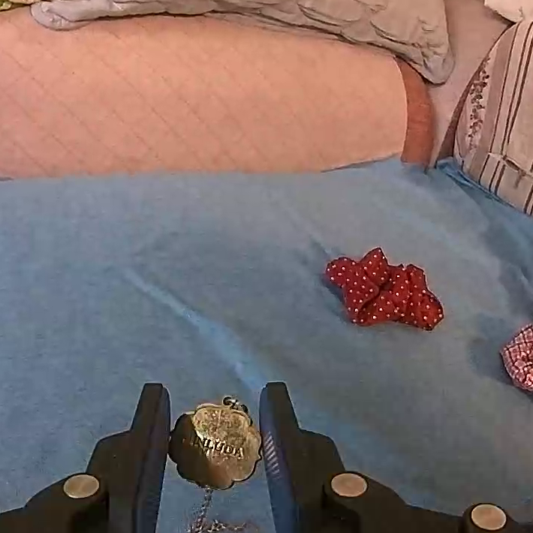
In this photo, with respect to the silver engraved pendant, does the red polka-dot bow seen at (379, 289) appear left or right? right
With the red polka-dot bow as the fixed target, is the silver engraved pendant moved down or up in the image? up
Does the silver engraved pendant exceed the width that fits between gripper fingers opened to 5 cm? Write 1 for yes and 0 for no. 0
